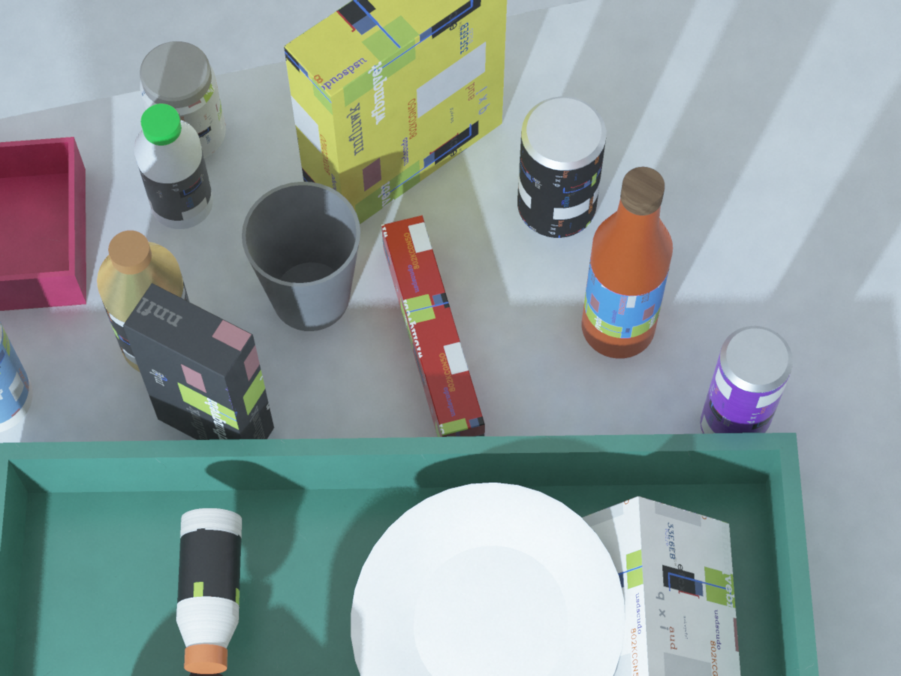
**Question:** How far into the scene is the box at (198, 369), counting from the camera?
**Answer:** 1.36 m.

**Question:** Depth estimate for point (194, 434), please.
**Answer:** 1.51 m.

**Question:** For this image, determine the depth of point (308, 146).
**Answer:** 1.53 m.

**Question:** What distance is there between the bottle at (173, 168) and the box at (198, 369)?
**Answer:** 0.22 m.

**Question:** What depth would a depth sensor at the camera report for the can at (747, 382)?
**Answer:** 1.39 m.

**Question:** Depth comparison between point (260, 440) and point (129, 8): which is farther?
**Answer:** Point (129, 8).

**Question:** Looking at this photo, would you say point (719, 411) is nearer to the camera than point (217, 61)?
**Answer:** Yep.

